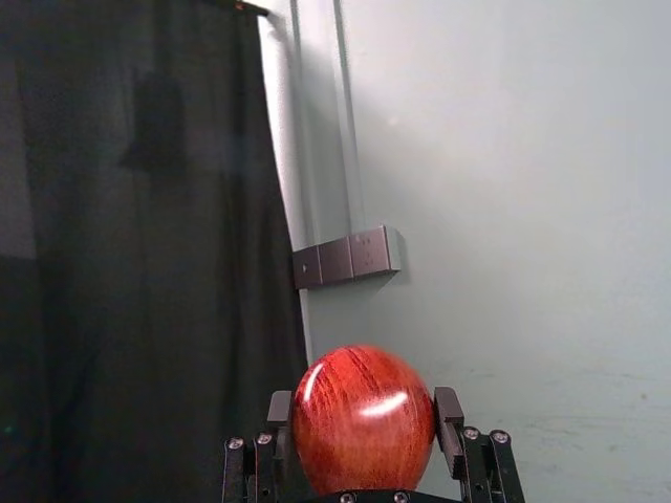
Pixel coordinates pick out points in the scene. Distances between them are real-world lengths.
> Calculate the distance from the spot at pixel (24, 432) to the spot at pixel (585, 425). Roughly is fine.
0.85 metres.
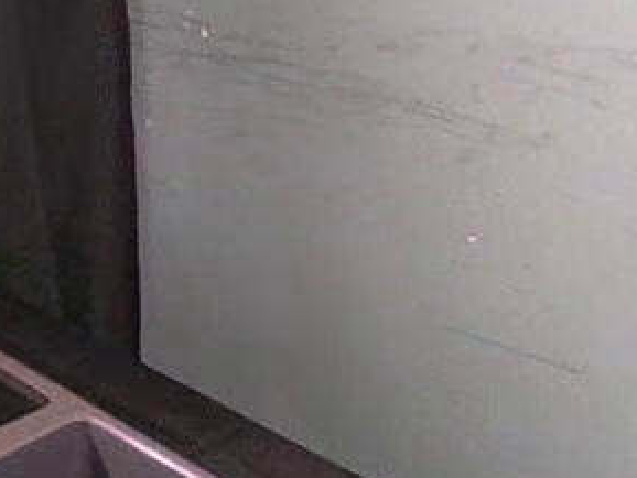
> Calculate the distance from the spot at pixel (580, 192) to the spot at pixel (232, 250). Roughly is fine.
0.39 metres.
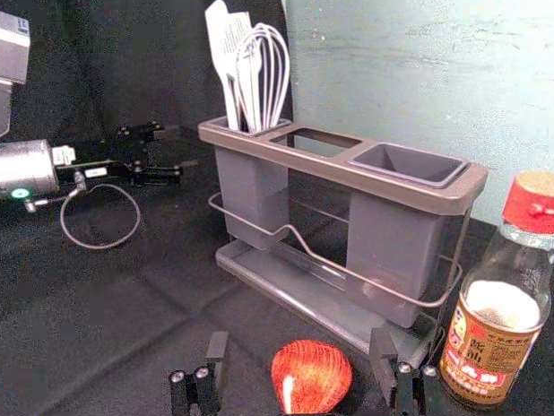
> Calculate the distance from the spot at pixel (108, 40) to the spot at pixel (432, 194). Roughly is fine.
0.78 metres.
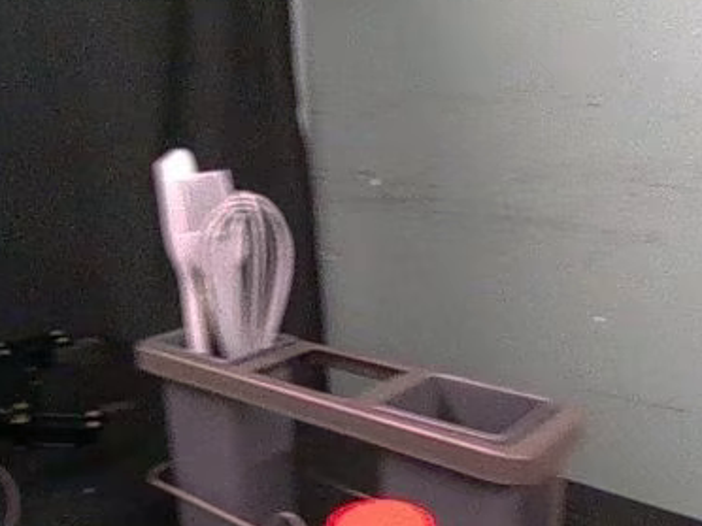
> Calculate the distance from the spot at pixel (106, 121) to the spot at pixel (465, 383). Roughly is fine.
0.74 metres.
